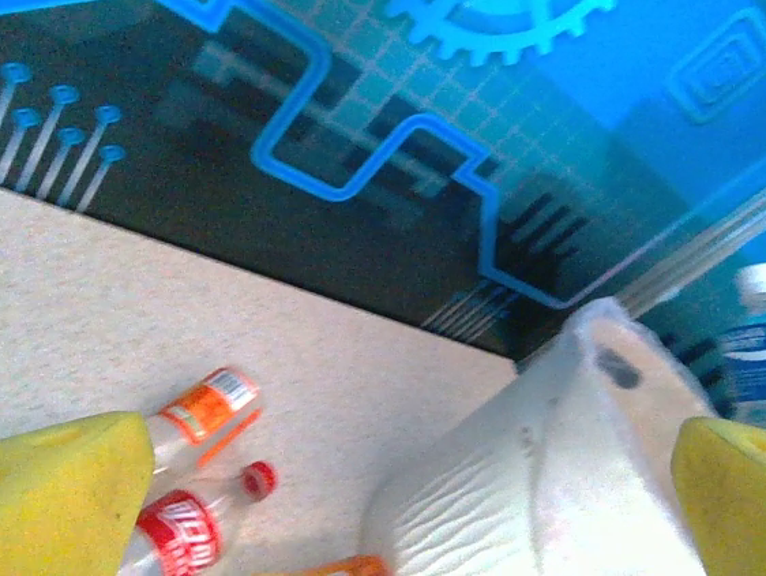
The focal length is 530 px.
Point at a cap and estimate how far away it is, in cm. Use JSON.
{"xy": [259, 477], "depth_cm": 44.4}
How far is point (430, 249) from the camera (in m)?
0.720
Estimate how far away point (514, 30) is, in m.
0.522
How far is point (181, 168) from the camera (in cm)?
54.3
